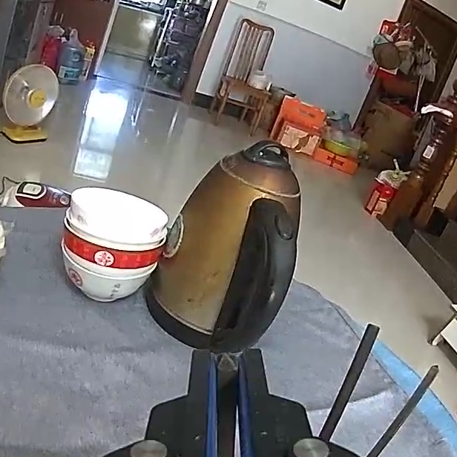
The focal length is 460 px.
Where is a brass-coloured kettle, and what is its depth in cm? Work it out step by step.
Pixel: (217, 287)
Edge pixels: (192, 345), (277, 144)
Size in pixels = √((277 − 192)² + (345 − 144)²) = 218 px
True size ≈ 24.0 cm
Distance = focal length × true size ÷ size in pixels = 460 × 24.0 ÷ 218 = 50.6 cm
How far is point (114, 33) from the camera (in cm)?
424.2
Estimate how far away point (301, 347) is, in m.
0.576
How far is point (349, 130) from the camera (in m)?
4.459
